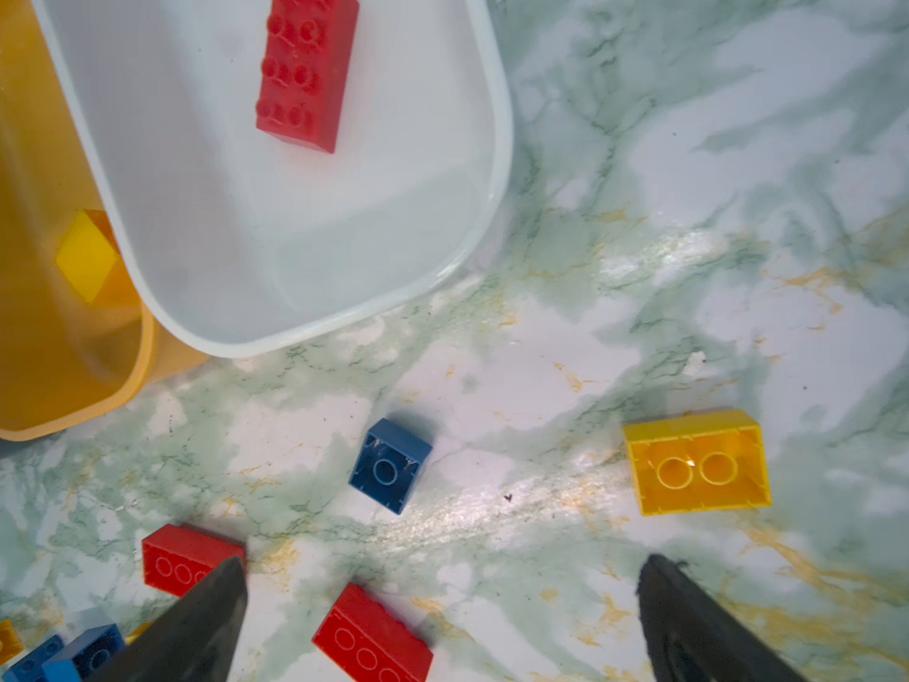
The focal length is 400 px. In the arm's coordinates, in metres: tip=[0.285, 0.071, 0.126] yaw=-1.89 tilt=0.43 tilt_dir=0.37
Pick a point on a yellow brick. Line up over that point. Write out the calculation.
Yellow brick: pixel (698, 455)
Where the gripper would land: (497, 422)
Gap right in the image ≈ 0.083 m
Gap up in the image ≈ 0.000 m
Image right, in the arm's axes = (cos(yaw), sin(yaw)) = (cos(-1.89), sin(-1.89)) = (-0.314, -0.949)
Image up, in the arm's axes = (-sin(yaw), cos(yaw)) = (0.949, -0.314)
Move = gap right * image right + gap up * image up = 0.083 * (-0.314, -0.949) + 0.000 * (0.949, -0.314) = (-0.026, -0.079) m
Target = tip + move = (0.285, 0.071) + (-0.026, -0.079) = (0.259, -0.008) m
Length of the move = sqrt((-0.026)^2 + (-0.079)^2) = 0.083 m
Lined up before the move (within 0.02 m)? 0.083 >= 0.02, so no
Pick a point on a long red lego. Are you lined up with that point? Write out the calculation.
Long red lego: pixel (362, 637)
Where the gripper would land: (497, 422)
Gap right in the image ≈ -0.071 m
Gap up in the image ≈ -0.119 m
Image right, in the arm's axes = (cos(yaw), sin(yaw)) = (cos(-1.89), sin(-1.89)) = (-0.314, -0.949)
Image up, in the arm's axes = (-sin(yaw), cos(yaw)) = (0.949, -0.314)
Move = gap right * image right + gap up * image up = -0.071 * (-0.314, -0.949) + (-0.119) * (0.949, -0.314) = (-0.091, 0.105) m
Target = tip + move = (0.285, 0.071) + (-0.091, 0.105) = (0.194, 0.176) m
Length of the move = sqrt((-0.091)^2 + 0.105^2) = 0.139 m
Lined up (within 0.02 m)? 0.139 >= 0.02, so no
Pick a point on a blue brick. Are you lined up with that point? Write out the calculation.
Blue brick: pixel (390, 460)
Where the gripper would land: (497, 422)
Gap right in the image ≈ -0.050 m
Gap up in the image ≈ -0.017 m
Image right, in the arm's axes = (cos(yaw), sin(yaw)) = (cos(-1.89), sin(-1.89)) = (-0.314, -0.949)
Image up, in the arm's axes = (-sin(yaw), cos(yaw)) = (0.949, -0.314)
Move = gap right * image right + gap up * image up = -0.050 * (-0.314, -0.949) + (-0.017) * (0.949, -0.314) = (0.000, 0.053) m
Target = tip + move = (0.285, 0.071) + (0.000, 0.053) = (0.285, 0.124) m
Length of the move = sqrt(0.000^2 + 0.053^2) = 0.053 m
Lined up (within 0.02 m)? 0.053 >= 0.02, so no
